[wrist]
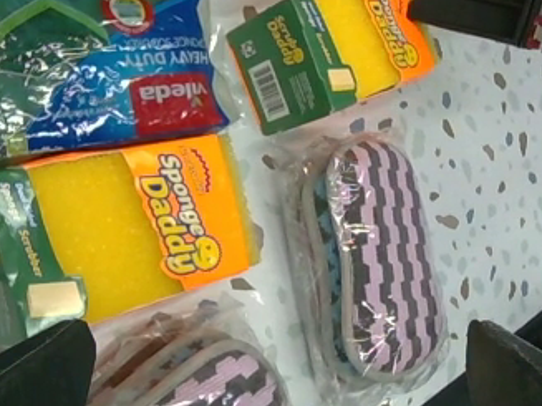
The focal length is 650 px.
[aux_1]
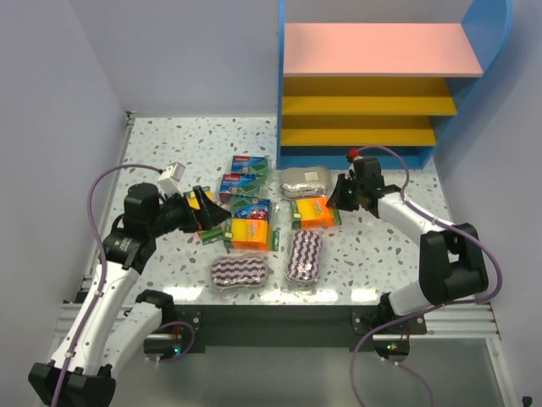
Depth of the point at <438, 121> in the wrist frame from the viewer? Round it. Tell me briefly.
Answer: Maybe 55 cm.
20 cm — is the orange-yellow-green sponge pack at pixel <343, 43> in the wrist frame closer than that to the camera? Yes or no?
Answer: no
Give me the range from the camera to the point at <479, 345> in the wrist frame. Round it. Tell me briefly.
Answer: 13 cm.
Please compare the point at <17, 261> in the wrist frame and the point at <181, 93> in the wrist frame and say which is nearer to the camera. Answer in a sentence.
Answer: The point at <17, 261> in the wrist frame sits closer.
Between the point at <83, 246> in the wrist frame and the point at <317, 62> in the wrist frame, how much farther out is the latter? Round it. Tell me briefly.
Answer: Estimated 10 cm.
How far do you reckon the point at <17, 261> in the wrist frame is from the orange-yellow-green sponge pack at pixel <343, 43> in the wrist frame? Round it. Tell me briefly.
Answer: About 23 cm apart.
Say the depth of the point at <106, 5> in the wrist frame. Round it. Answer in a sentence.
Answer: It's roughly 30 cm from the lens.
